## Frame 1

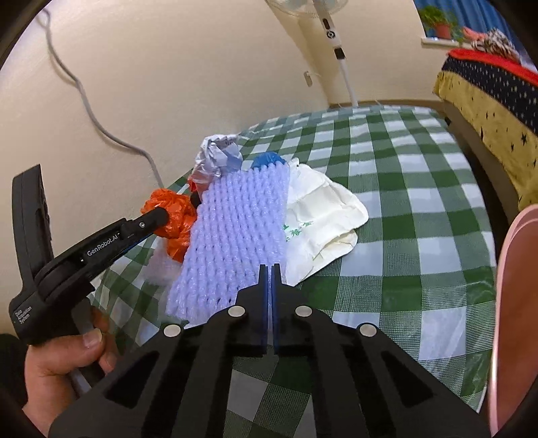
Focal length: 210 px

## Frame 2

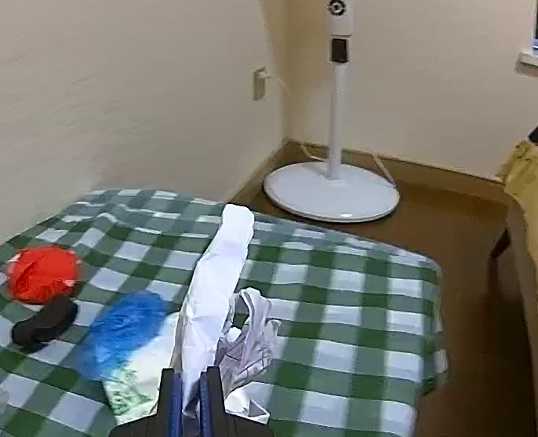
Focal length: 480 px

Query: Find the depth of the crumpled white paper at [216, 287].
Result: About 157 mm.
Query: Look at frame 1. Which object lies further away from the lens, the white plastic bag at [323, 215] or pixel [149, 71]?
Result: Pixel [149, 71], by depth.
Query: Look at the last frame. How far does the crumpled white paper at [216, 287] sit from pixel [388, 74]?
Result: roughly 1403 mm
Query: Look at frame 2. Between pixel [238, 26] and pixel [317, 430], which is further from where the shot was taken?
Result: Pixel [238, 26] is the more distant one.
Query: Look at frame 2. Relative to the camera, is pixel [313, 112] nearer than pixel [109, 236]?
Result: Nope.
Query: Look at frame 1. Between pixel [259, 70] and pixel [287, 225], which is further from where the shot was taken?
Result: I'd go with pixel [259, 70].
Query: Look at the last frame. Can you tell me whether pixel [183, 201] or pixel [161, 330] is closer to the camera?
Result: Pixel [161, 330] is nearer the lens.
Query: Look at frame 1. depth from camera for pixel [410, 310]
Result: Somewhere near 94 mm.
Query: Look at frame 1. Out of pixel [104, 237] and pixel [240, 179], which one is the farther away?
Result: Pixel [240, 179] is more distant.
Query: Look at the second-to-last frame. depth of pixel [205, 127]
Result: Depth: 436 mm.
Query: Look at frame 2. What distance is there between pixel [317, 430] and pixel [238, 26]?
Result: Around 1007 mm, point to point.
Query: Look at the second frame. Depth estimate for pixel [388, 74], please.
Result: Roughly 1420 mm from the viewpoint.
